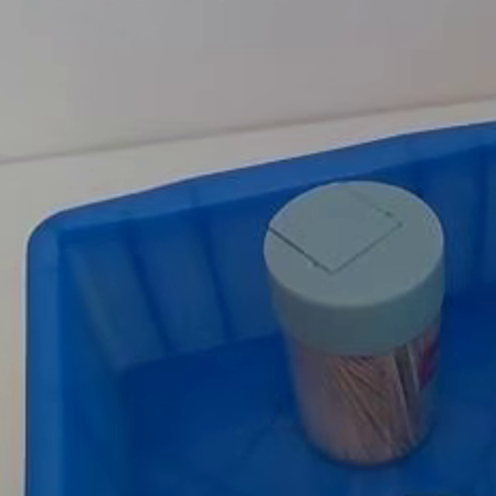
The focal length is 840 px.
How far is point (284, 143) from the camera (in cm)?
39.7
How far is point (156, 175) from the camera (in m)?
0.385
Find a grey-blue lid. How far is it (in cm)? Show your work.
Position in the image: (354, 245)
Edge pixels: (267, 268), (441, 268)
Size in pixels = 441 - 267 = 174 px
True size: about 4.4 cm
Depth = focal length * true size / size in pixels = 840 * 4.4 / 174 = 21.2 cm
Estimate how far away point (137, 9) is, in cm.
34.6
